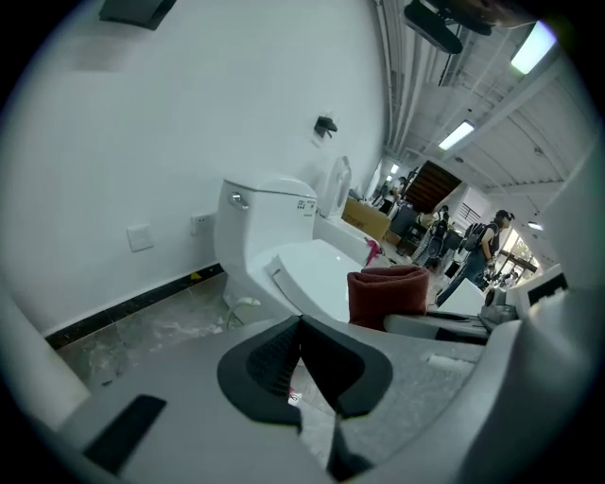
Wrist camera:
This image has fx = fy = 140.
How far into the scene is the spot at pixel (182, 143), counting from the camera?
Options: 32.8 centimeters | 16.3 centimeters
32.8 centimeters
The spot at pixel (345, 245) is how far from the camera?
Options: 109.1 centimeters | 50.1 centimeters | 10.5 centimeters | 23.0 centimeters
109.1 centimeters
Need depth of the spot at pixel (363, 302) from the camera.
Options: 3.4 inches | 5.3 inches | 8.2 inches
5.3 inches
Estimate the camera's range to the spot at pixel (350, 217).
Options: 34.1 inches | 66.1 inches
66.1 inches
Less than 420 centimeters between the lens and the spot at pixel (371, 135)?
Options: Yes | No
Yes
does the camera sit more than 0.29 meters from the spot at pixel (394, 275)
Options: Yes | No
No
